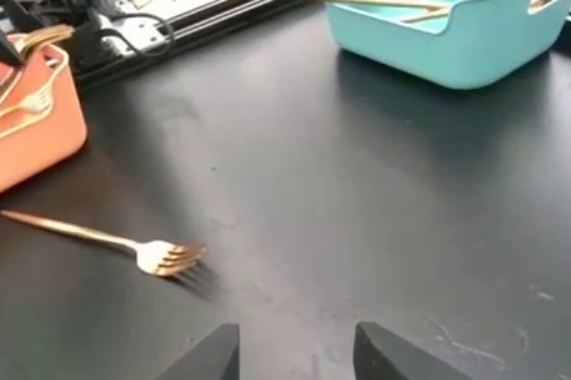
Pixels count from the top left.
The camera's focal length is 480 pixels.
Operator: For a narrow frame that holds only half the photo, left or right, which half should go in so the teal bin at pixel [466, 48] is excluded?
Robot: Left
Operator: Pulling the teal bin at pixel [466, 48] to centre it in the picture: is the leading edge its left or right side?
Robot: Left
